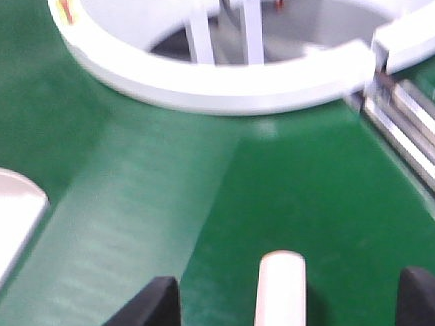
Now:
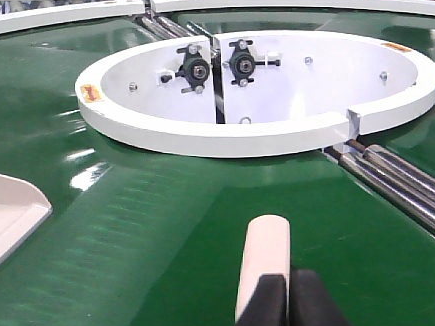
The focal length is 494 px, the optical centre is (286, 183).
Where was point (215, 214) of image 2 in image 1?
[224, 204]
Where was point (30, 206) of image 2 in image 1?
[24, 196]
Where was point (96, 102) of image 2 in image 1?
[76, 26]
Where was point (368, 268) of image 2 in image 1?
[389, 288]
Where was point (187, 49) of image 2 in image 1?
out of view
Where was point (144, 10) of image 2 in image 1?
out of view
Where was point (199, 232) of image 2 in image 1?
[208, 233]
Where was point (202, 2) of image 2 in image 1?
out of view
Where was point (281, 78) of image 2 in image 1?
out of view
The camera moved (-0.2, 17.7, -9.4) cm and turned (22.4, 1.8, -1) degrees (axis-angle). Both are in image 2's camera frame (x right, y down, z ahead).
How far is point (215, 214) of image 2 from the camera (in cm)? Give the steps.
Same point in image 1: (224, 204)
Lens distortion: small
Without the rotation = (224, 204) rotated by (-22.4, -1.8, 1) degrees = (199, 411)
Shift in y = 411 − 214 = 197 px
Pixels from centre = 411 − 183 = 228 px
Depth = (focal length × move down − pixels from centre × move ahead) / shift = (494 × 17.7 − 228 × (-9.4)) / 197 = (8743.8 − (-2143.2)) / 197 = 10887 / 197 = 55.3 cm
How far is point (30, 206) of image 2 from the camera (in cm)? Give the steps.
Same point in image 1: (24, 196)
Lens distortion: small
Without the rotation = (24, 196) rotated by (-22.4, -1.8, 1) degrees = (-24, 399)
Shift in y = 399 − 206 = 193 px
Pixels from centre = 399 − 183 = 216 px
Depth = (focal length × move down − pixels from centre × move ahead) / shift = (494 × 17.7 − 216 × (-9.4)) / 193 = (8743.8 − (-2030.4)) / 193 = 10774.2 / 193 = 55.8 cm
